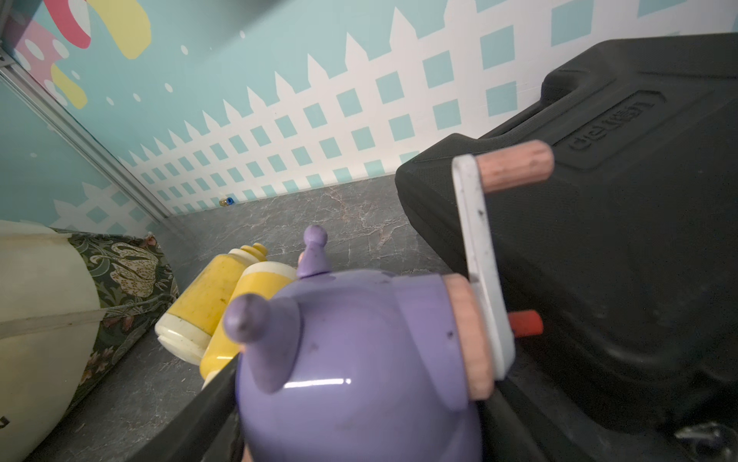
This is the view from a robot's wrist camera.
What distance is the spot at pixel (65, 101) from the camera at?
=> 21.9 inches
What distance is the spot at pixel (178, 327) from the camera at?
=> 6.3 inches
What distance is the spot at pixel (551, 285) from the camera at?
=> 4.0 inches
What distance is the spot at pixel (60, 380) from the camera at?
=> 9.5 inches
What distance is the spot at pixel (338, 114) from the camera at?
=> 14.7 inches
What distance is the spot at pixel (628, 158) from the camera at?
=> 5.1 inches
